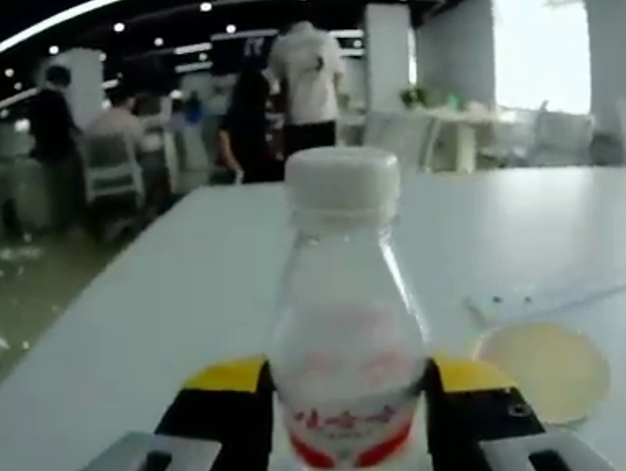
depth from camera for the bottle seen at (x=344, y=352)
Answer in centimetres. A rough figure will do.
9

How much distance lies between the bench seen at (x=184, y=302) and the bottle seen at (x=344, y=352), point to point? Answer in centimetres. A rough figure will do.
30

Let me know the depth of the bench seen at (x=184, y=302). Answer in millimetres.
349

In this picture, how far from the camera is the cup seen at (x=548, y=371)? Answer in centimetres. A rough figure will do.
13

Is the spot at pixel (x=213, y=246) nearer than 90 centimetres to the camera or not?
yep

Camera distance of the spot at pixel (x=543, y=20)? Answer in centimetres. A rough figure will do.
246

